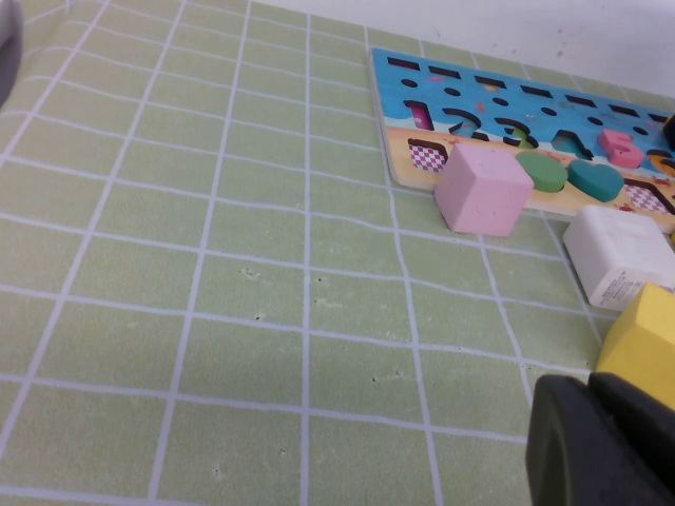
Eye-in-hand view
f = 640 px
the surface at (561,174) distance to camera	15 in
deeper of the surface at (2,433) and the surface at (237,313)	The surface at (237,313)
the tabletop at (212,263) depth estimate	10 in
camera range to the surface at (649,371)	10 in
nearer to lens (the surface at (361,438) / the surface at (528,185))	The surface at (361,438)
